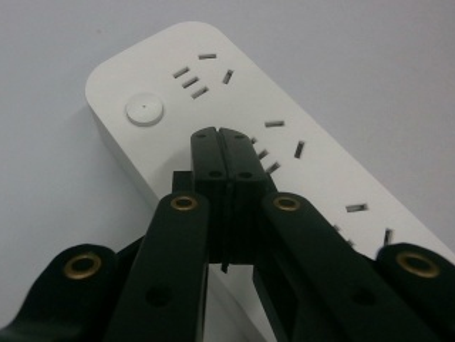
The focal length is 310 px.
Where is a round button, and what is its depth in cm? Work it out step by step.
Location: (144, 104)
Opposite edges: (125, 109), (162, 109)
Size in the image = 162 - 125 = 37 px
True size ~ 1.4 cm
Depth = focal length * true size / size in the image = 310 * 1.4 / 37 = 11.7 cm
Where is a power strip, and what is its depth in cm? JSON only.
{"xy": [182, 84], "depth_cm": 12.6}
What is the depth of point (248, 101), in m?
0.124
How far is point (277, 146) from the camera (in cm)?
11.6
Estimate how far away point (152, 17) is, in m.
0.185
